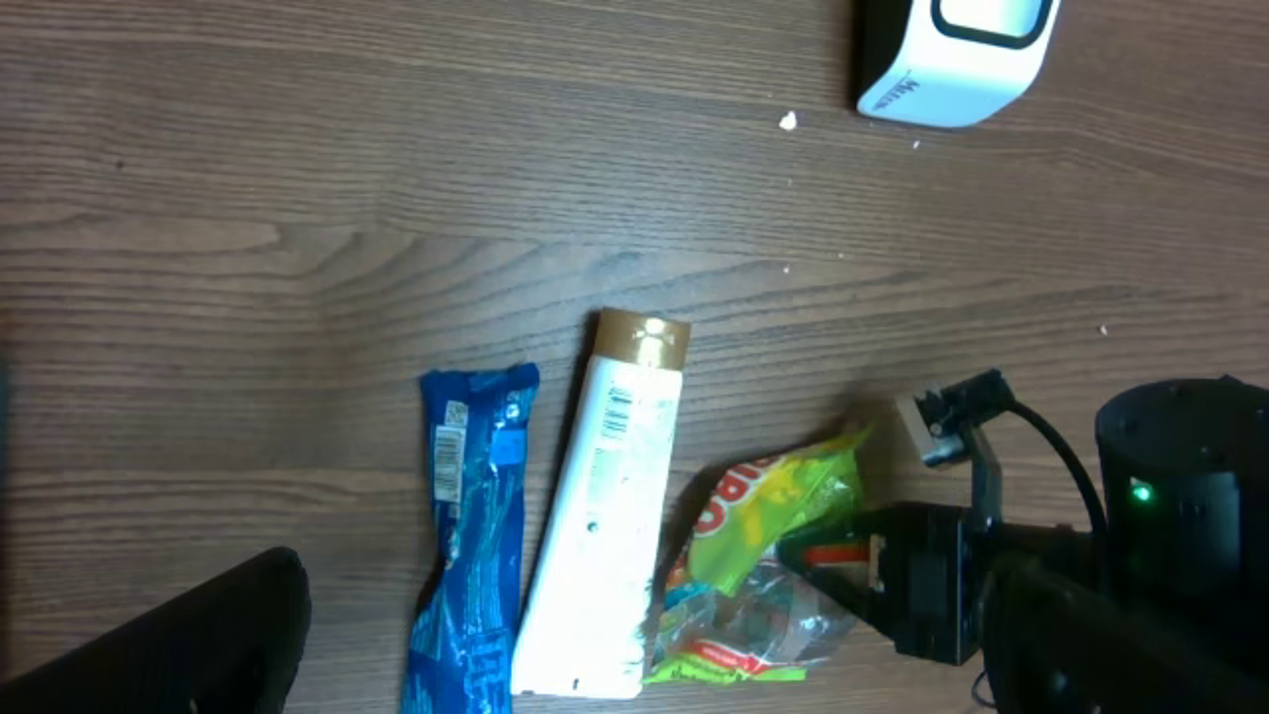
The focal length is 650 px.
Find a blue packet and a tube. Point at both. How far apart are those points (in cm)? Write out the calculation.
Blue packet: pixel (478, 403), depth ~ 31.9 cm
Tube: pixel (579, 645), depth ~ 34.3 cm
Gap across the image ~ 13.9 cm
Depth gap = 34.3 - 31.9 = 2.4 cm
Distance = sqrt(gap across the image**2 + depth gap**2) = sqrt(13.9**2 + 2.4**2) = 14.1 cm
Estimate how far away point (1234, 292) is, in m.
0.473
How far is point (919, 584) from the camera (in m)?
0.290
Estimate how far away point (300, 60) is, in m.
0.324
